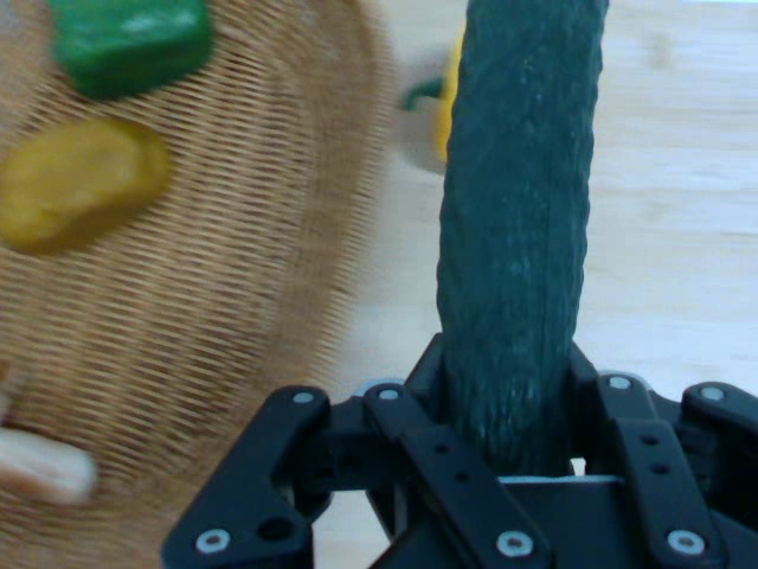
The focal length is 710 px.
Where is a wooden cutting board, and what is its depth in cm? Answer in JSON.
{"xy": [674, 191], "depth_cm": 38.5}
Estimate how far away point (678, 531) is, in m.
0.094
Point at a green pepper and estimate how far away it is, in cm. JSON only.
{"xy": [130, 40], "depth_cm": 35.7}
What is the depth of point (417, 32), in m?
0.414
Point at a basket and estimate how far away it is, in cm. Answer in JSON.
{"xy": [178, 333], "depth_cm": 36.2}
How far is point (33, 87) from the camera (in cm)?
38.8
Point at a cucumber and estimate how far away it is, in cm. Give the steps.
Location: (514, 225)
Edges: (440, 227), (587, 240)
Size in pixels = sqrt((587 - 440)**2 + (240 - 227)**2) = 148 px
Real size ~ 3.4 cm
Depth = focal length * real size / size in pixels = 710 * 3.4 / 148 = 16.3 cm
